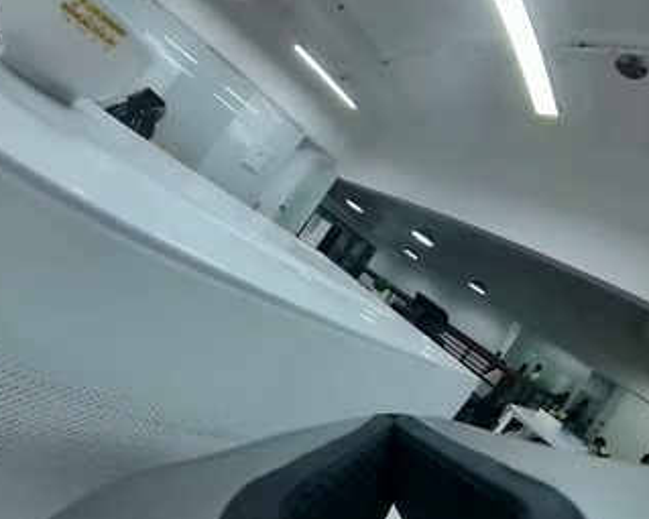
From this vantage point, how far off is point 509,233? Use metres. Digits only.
2.94
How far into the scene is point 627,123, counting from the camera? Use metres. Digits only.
1.85
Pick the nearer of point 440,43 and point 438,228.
point 440,43
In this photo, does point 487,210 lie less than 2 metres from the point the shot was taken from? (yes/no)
no
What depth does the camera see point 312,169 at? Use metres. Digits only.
5.64
